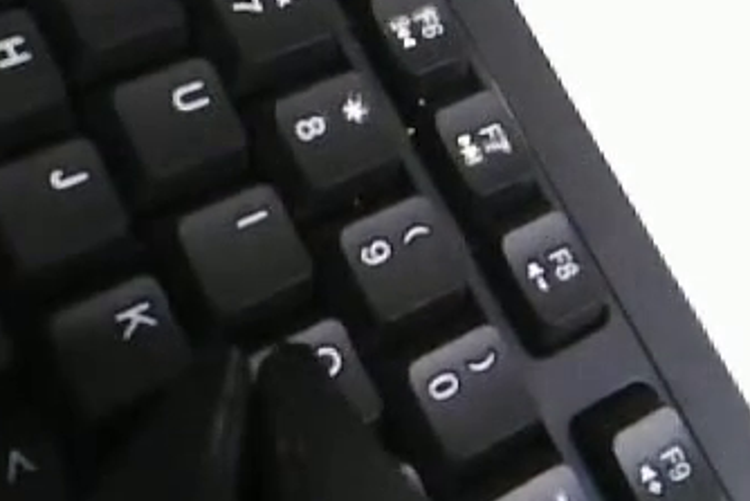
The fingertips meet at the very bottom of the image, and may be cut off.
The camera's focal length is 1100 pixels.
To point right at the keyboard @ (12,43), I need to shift 3 cm to the left and 4 cm up.
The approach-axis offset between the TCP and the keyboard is 4 cm.
